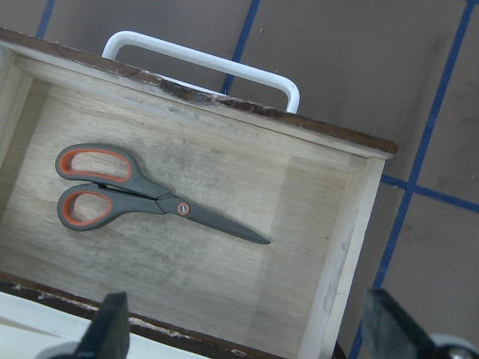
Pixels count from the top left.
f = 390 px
**pointing at the drawer @ (196, 96): required horizontal and vertical move**
Left: 2.8 cm, up: 9.3 cm

**pointing at the scissors @ (137, 196): required horizontal and vertical move**
Left: 8.0 cm, up: 0.8 cm

**Give the depth of the scissors @ (137, 196) relative to the camera.**
33.5 cm

**If the hand keeps moving straight where it points, how far until the fingertips are level with the drawer @ (196, 96)?**
15.5 cm

